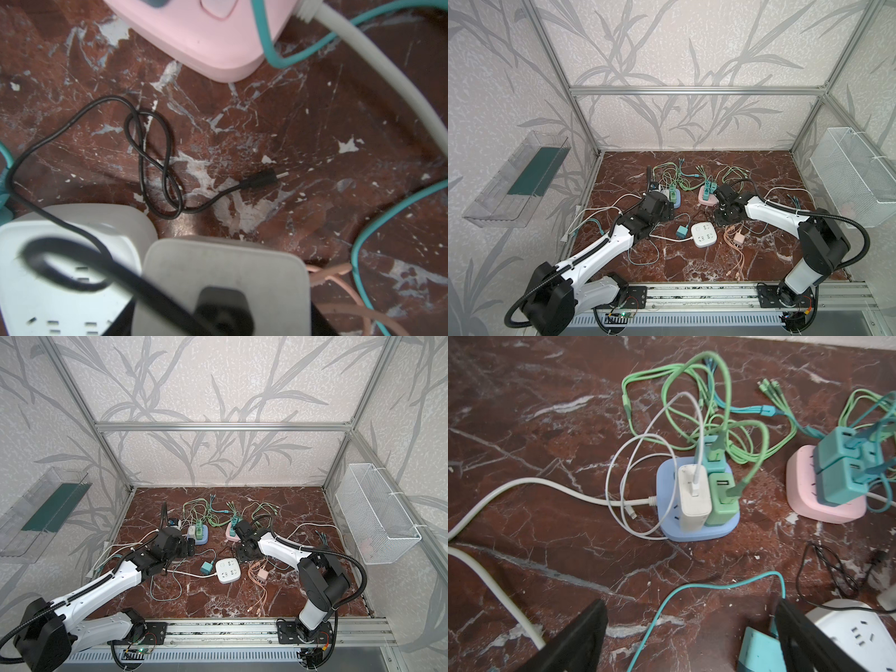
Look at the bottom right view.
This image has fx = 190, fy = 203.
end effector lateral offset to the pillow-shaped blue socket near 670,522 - 0.021 m to the left
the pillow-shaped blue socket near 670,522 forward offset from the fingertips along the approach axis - 0.121 m
